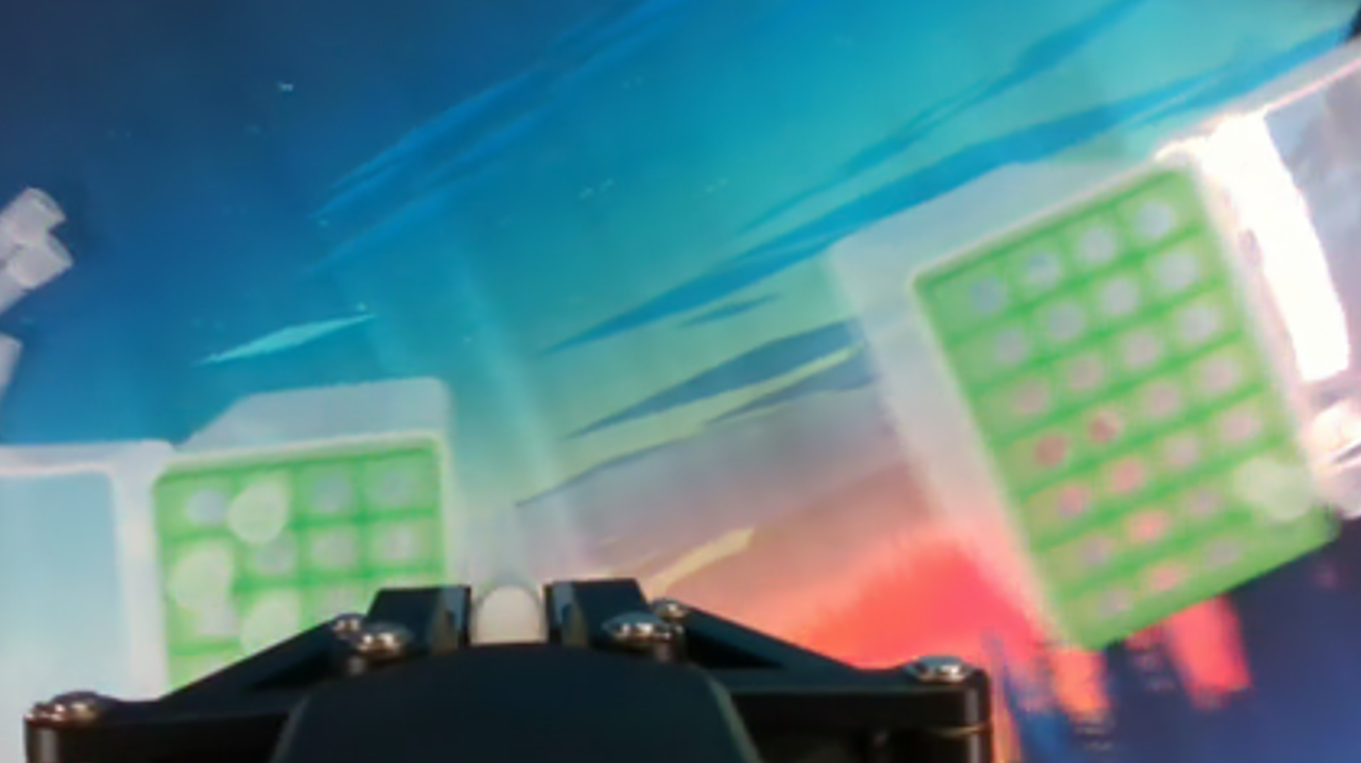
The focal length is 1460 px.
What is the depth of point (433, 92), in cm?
55.4
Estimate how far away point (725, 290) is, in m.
0.562
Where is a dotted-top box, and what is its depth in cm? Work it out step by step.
Pixel: (1089, 319)
Opposite edges: (1046, 216), (1209, 595)
Span in the image = sqrt((1209 - 1046)**2 + (595 - 216)**2) = 413 px
True span ~ 12.3 cm
Distance = focal length * true span / span in the image = 1460 * 12.3 / 413 = 43.5 cm
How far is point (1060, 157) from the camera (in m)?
0.561
